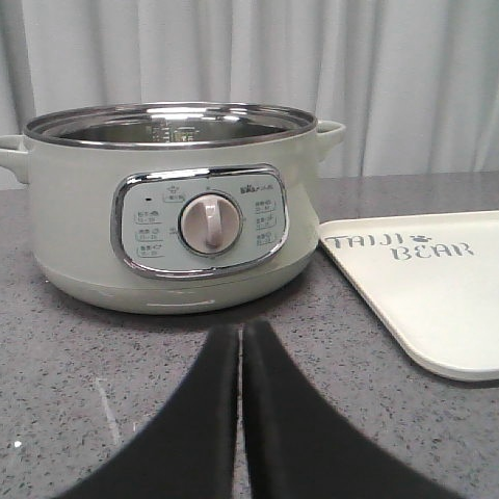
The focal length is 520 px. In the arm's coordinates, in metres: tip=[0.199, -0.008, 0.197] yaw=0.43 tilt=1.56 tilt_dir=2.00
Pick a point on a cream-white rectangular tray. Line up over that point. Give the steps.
Cream-white rectangular tray: at (475, 291)
Going straight down, the gripper lands: below the picture
Offset right in the picture ≈ 0.194 m
Offset up in the picture ≈ 0.260 m
Picture right, in the arm's axes = (cos(yaw), sin(yaw)) = (cos(0.43), sin(0.43)) = (0.909, 0.417)
Picture up, in the arm's axes = (-sin(yaw), cos(yaw)) = (-0.417, 0.909)
Move = offset right × picture right + offset up × picture up = 0.194 × (0.909, 0.417) + 0.260 × (-0.417, 0.909) = (0.068, 0.317) m
Target = tip + move = (0.199, -0.008) + (0.068, 0.317) = (0.267, 0.309) m
Distance to move = √(0.068² + 0.317²) = 0.324 m
Already lined up (within 0.02 m)? 0.324 ≥ 0.02, so no
